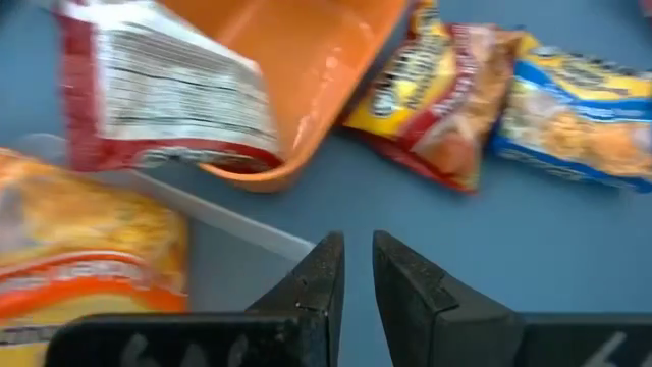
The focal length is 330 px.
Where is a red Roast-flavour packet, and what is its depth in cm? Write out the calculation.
Pixel: (166, 102)
Edges: (63, 86), (264, 86)
Apparent size = 264 - 63 = 201 px
Real size ≈ 10.1 cm
Distance = focal length × real size / apparent size = 330 × 10.1 / 201 = 16.6 cm
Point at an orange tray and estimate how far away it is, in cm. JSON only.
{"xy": [313, 40], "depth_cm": 27.9}
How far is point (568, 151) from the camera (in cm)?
23.9
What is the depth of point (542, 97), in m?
0.244
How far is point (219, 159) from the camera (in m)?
0.175
